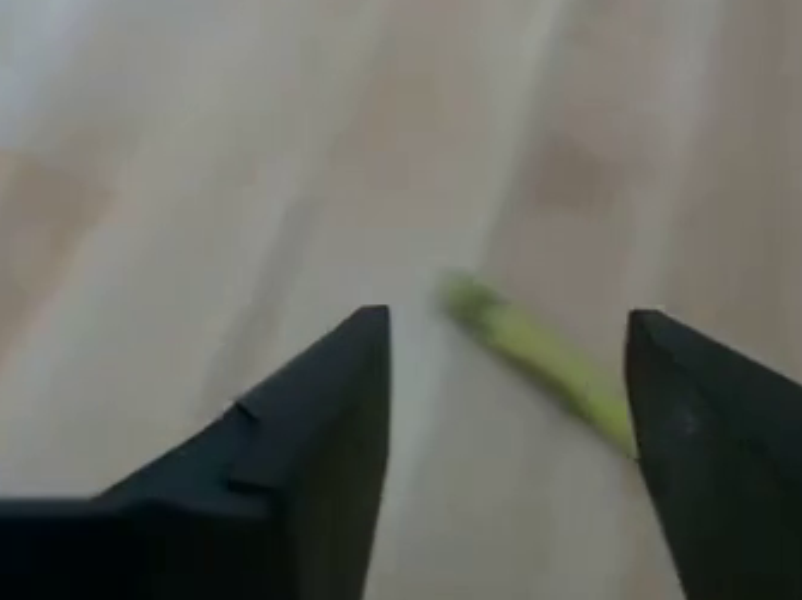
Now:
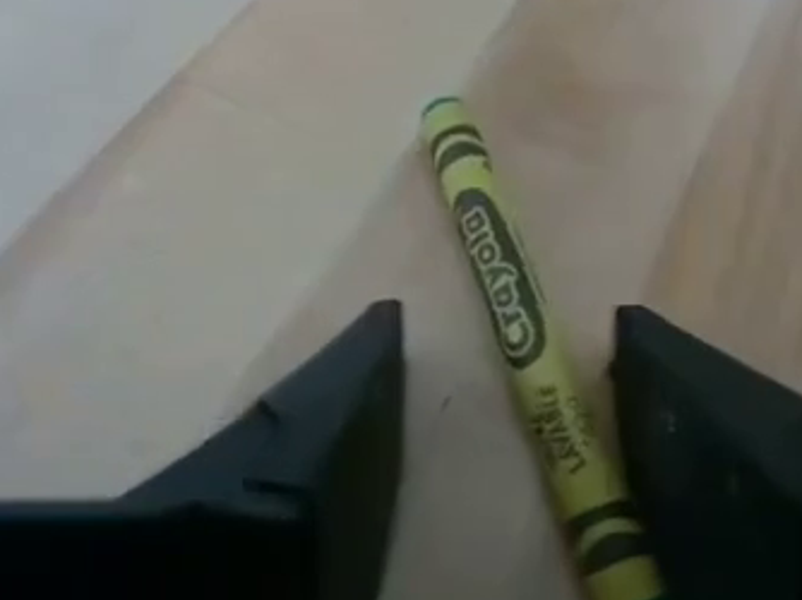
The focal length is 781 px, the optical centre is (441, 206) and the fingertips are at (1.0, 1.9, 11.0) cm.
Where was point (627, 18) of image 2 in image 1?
[607, 101]
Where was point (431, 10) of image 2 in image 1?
[470, 116]
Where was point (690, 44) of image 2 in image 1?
[652, 118]
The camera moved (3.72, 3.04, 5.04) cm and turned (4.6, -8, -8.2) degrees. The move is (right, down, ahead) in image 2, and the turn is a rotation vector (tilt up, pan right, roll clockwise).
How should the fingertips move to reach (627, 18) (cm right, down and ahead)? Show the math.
Match in image 1: (607, 101)
Lens distortion: small
Without the rotation = (607, 101) rotated by (-4.6, 8, 8.2) degrees = (733, 195)
Parallax in y = 195 - 18 = 177 px
Pixels from centre = 195 - 206 = -11 px
Depth = (focal length × move down - pixels from centre × move ahead) / parallax = (781 × 3.04 - (-11) × 5.04) / 177 = (2374.24 - (-55.44)) / 177 = 2429.68 / 177 = 13.7 cm
Right of the camera = (x - centre x) × depth / focal length = (627 - 441) × 13.7 / 781 = 3.3 cm
Down from the camera = (y - centre y) × depth / focal length = (18 - 206) × 13.7 / 781 = -3.3 cm
From the fingertips = (right, down, depth) - fingertips = (3.3, -3.3, 13.7) - (1.0, 1.9, 11.0) = (2.3, -5.2, 2.7) cm
Would the fingertips close on that exact spot? no
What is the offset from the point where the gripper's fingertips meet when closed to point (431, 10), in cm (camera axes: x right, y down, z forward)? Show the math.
Match in image 1: (470, 116)
Lens distortion: small
Without the rotation = (470, 116) rotated by (-4.6, 8, 8.2) degrees = (588, 191)
Parallax in y = 191 - 10 = 181 px
Pixels from centre = 191 - 206 = -15 px
Depth = (focal length × move down - pixels from centre × move ahead) / parallax = (781 × 3.04 - (-15) × 5.04) / 181 = (2374.24 - (-75.6)) / 181 = 2449.84 / 181 = 13.5 cm
Right of the camera = (x - centre x) × depth / focal length = (431 - 441) × 13.5 / 781 = -0.2 cm
Down from the camera = (y - centre y) × depth / focal length = (10 - 206) × 13.5 / 781 = -3.4 cm
From the fingertips = (right, down, depth) - fingertips = (-0.2, -3.4, 13.5) - (1.0, 1.9, 11.0) = (-1.2, -5.3, 2.5) cm
Would the fingertips close on that exact spot? no
